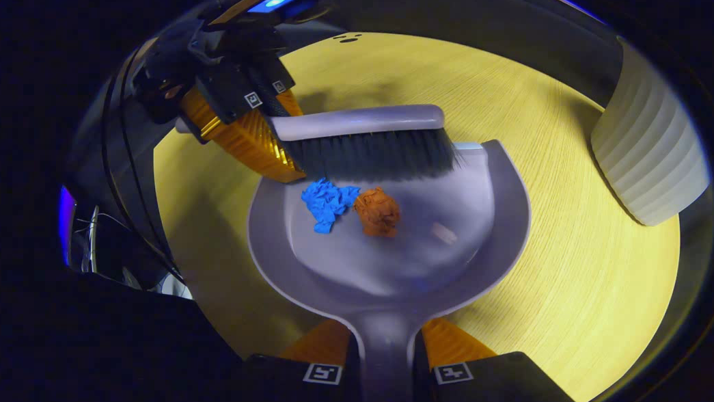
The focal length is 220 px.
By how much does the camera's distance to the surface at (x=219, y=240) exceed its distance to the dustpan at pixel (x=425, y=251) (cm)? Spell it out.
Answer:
Seven centimetres
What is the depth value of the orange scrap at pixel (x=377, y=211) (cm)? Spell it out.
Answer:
Sixteen centimetres
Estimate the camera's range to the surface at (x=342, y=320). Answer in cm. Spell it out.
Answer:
Eleven centimetres
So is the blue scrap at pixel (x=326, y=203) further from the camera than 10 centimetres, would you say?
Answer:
Yes
